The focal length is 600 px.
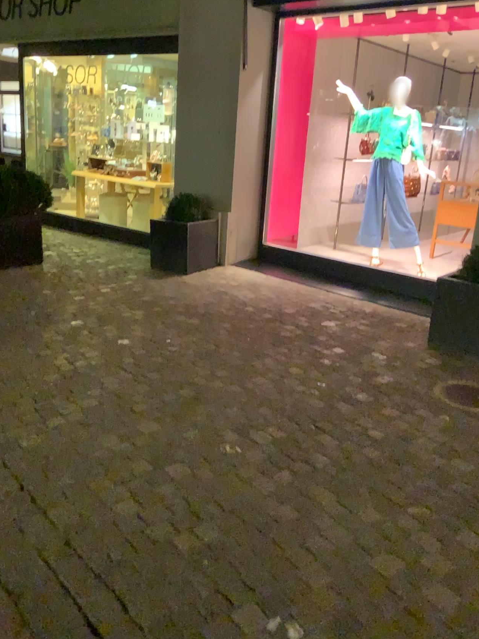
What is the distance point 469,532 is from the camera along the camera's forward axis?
2.27 metres

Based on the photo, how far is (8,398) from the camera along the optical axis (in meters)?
3.15

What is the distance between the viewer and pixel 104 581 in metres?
1.95

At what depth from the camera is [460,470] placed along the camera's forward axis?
2696 mm

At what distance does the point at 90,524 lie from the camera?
222cm

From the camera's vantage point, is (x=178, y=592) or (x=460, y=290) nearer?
(x=178, y=592)

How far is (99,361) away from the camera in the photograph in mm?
3686

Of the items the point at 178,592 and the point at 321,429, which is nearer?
the point at 178,592

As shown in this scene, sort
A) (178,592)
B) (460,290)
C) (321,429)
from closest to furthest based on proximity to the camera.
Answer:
(178,592), (321,429), (460,290)

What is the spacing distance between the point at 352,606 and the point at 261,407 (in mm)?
1399

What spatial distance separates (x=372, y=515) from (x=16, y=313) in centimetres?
311

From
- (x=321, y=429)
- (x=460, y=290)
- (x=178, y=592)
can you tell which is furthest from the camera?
(x=460, y=290)

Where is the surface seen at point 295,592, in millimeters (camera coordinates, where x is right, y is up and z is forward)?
(178, -865, 1941)

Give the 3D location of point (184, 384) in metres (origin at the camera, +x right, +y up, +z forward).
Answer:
(-0.31, -0.37, 3.44)

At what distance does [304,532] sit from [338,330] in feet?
7.77

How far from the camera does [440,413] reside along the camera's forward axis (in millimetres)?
3239

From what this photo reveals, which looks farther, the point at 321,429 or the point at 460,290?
the point at 460,290

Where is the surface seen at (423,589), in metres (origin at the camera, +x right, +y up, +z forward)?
(0.60, -0.87, 1.98)

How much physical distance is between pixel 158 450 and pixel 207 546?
687mm

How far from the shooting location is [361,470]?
2645 mm

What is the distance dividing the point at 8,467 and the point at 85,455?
314mm

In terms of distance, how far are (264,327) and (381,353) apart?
866 millimetres

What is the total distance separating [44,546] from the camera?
209 cm
